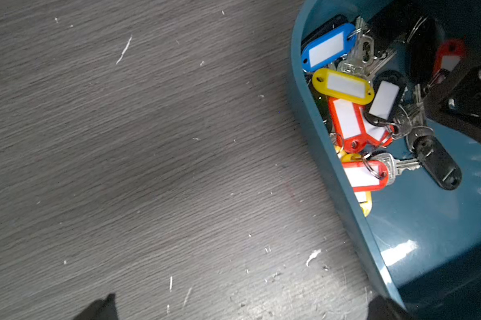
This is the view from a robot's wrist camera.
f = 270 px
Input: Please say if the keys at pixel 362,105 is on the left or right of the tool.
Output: right
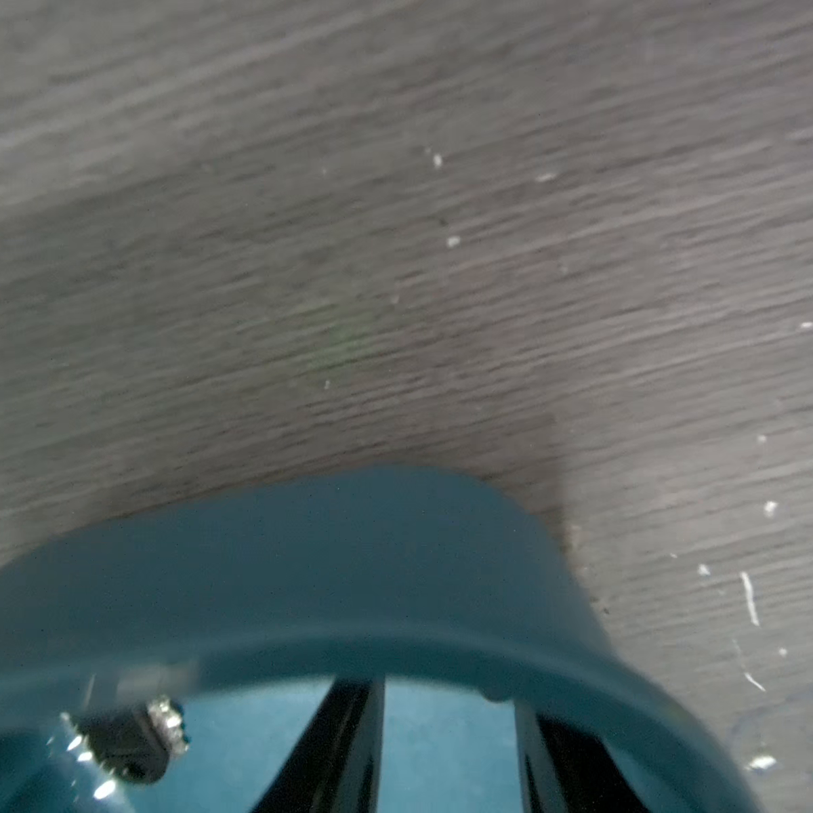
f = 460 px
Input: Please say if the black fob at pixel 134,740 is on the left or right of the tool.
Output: left
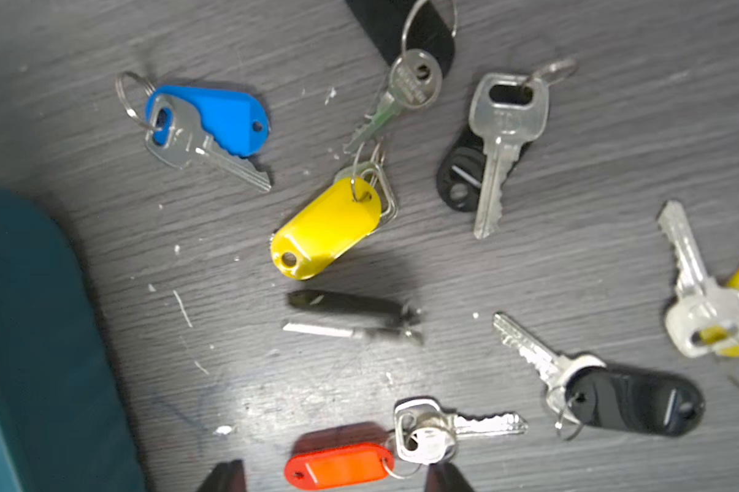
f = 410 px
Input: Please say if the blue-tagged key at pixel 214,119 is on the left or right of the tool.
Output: left
